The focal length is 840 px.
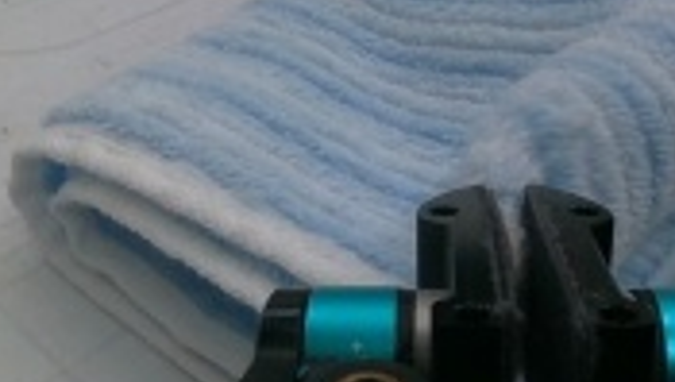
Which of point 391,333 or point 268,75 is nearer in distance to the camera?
point 391,333

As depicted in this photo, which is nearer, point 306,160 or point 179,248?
point 179,248

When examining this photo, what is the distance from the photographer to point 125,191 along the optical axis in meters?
0.14

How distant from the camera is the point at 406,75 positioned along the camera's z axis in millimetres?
197

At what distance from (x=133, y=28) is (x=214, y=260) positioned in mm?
120

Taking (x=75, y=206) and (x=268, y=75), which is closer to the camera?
(x=75, y=206)

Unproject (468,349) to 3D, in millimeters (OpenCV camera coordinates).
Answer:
(12, 14, 75)

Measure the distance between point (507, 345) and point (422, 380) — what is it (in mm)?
10

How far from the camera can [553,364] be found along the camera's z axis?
81mm

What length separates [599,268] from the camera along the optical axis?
0.264 ft

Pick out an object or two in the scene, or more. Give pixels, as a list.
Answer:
- towel [437, 106]

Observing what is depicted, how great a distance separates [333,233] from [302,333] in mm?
55

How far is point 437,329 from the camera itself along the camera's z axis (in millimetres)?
76

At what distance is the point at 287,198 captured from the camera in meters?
0.14

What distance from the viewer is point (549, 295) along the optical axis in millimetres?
83

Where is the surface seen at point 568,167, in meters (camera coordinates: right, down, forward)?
(0.037, -0.004, 0.129)

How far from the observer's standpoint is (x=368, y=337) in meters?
0.08

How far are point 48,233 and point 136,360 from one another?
3.3 centimetres
